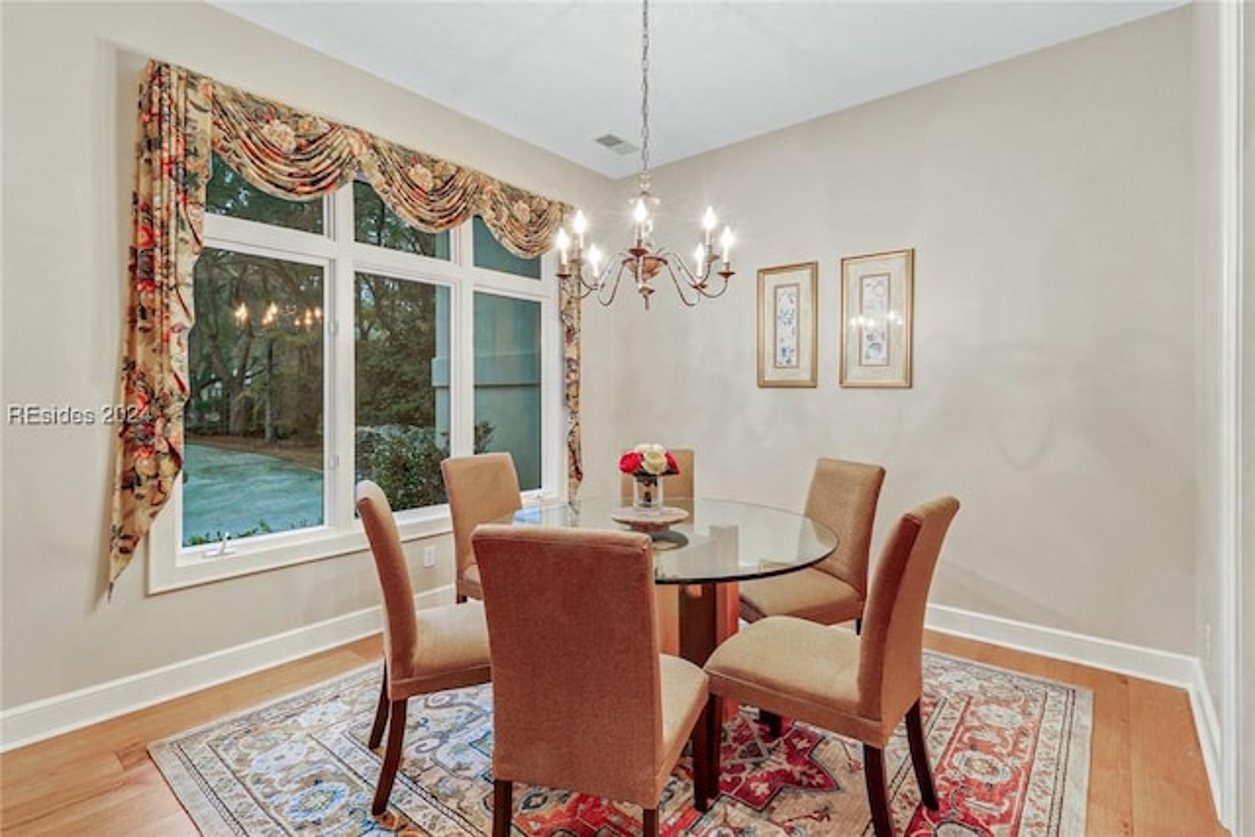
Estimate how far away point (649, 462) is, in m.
2.422
